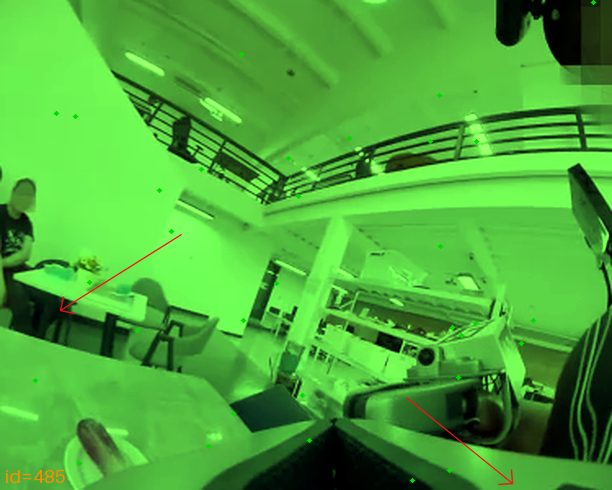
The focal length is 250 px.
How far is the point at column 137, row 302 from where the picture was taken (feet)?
Estimated at 4.6 ft.

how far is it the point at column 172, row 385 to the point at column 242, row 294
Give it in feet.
Approximately 18.9 ft.

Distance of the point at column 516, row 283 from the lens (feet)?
10.0 ft, roughly.

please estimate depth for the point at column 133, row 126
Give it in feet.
About 8.6 ft.

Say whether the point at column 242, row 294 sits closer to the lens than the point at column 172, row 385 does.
no

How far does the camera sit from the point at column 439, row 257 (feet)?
Maybe 12.1 ft.

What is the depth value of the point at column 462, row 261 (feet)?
Estimated at 11.4 ft.

